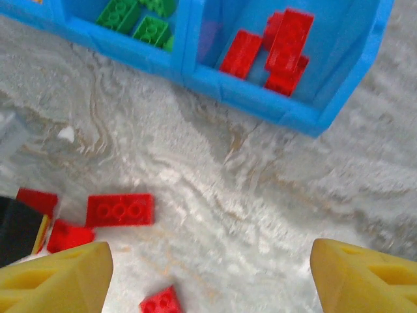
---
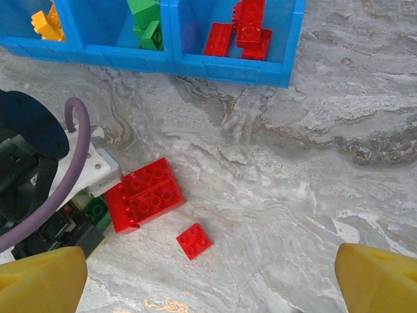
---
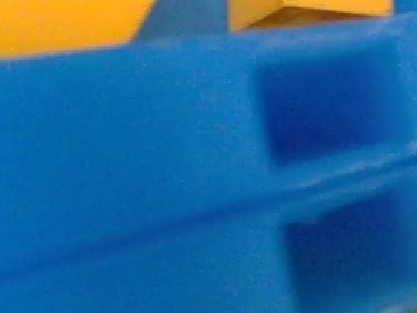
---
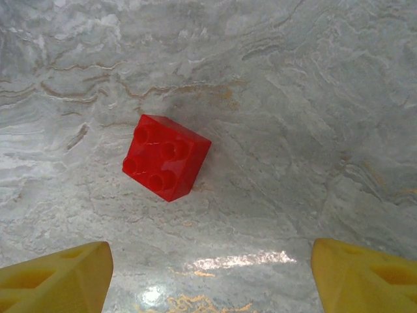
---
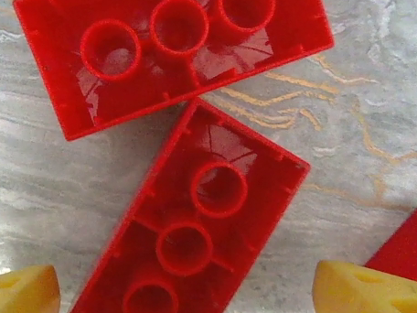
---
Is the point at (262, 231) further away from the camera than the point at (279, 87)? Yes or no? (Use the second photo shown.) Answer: no
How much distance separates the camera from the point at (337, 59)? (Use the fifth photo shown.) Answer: about 11 cm
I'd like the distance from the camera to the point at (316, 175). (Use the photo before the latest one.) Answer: about 11 cm
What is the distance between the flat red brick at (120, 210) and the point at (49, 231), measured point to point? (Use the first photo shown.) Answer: about 7 cm
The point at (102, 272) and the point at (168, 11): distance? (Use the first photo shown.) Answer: about 33 cm
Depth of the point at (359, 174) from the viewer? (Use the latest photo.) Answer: about 11 cm
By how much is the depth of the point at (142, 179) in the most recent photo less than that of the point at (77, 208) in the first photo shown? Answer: 17 cm
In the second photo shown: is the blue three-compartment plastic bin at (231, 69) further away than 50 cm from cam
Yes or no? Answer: no
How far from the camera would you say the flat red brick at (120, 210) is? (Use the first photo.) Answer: about 26 cm
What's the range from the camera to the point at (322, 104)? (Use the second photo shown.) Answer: about 36 cm
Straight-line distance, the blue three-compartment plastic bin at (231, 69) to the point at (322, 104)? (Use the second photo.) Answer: about 13 cm
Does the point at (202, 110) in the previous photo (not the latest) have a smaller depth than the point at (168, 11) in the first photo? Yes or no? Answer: yes
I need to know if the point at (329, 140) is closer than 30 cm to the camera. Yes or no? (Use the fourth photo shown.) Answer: yes
